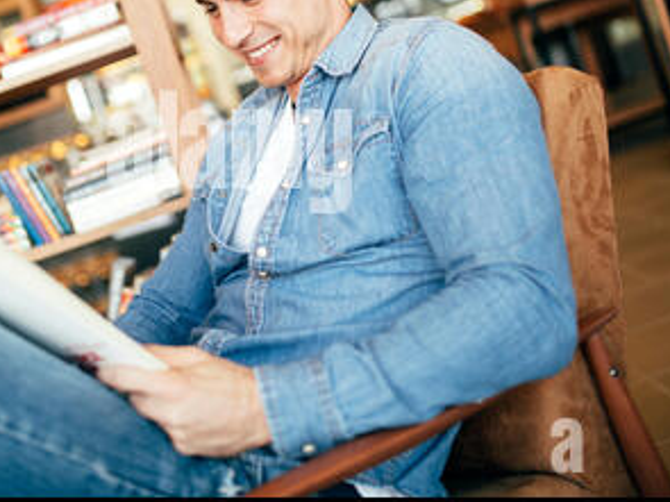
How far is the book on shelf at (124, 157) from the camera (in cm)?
191.8
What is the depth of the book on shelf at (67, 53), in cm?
186.2
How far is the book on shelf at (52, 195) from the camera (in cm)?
193.8
